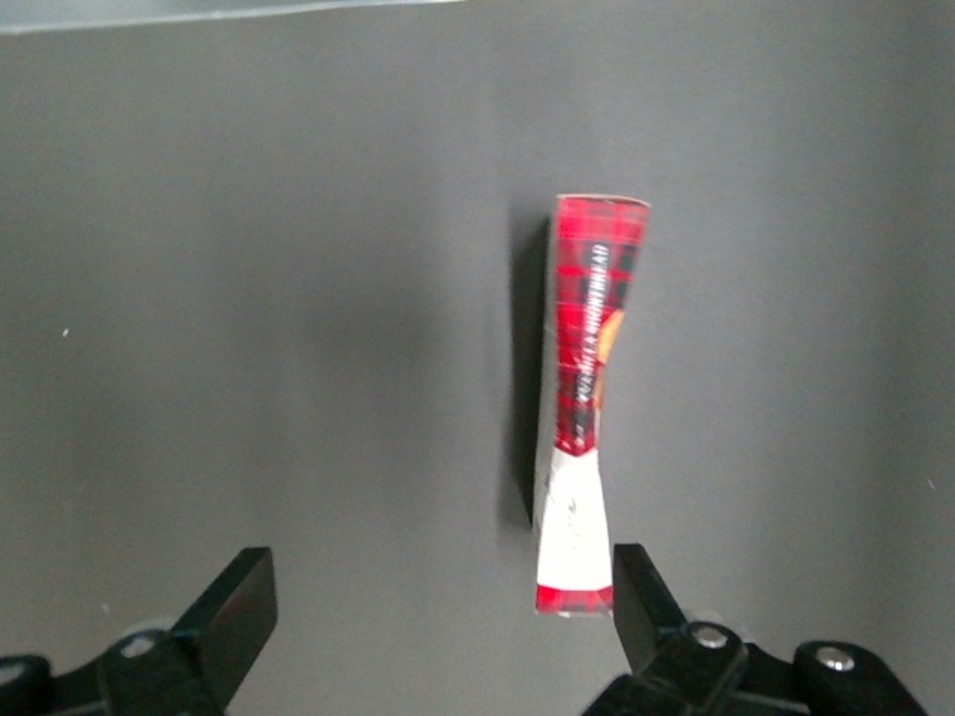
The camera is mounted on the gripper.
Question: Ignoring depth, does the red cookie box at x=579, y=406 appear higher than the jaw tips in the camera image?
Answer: Yes.

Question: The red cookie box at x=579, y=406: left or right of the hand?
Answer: Right, judging by the image.

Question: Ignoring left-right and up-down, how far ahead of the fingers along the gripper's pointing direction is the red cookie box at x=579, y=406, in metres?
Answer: Approximately 0.122 metres.

